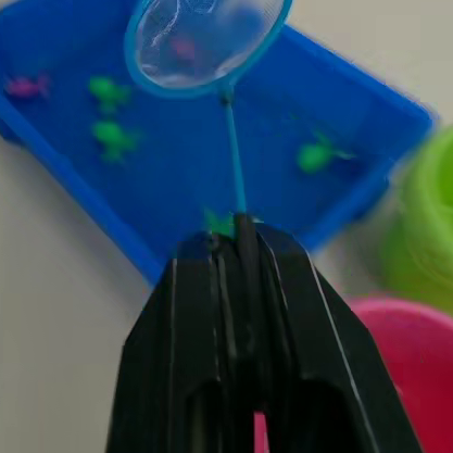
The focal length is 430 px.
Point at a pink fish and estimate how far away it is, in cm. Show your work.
Pixel: (20, 87)
Edges: (4, 88), (47, 86)
Size in pixels = sqrt((47 - 4)**2 + (88 - 86)**2) = 43 px
Physical size ~ 3.4 cm
Distance = focal length * physical size / size in pixels = 430 * 3.4 / 43 = 34.0 cm
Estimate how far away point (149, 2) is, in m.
0.19
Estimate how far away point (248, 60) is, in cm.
18.0
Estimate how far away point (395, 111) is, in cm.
28.1
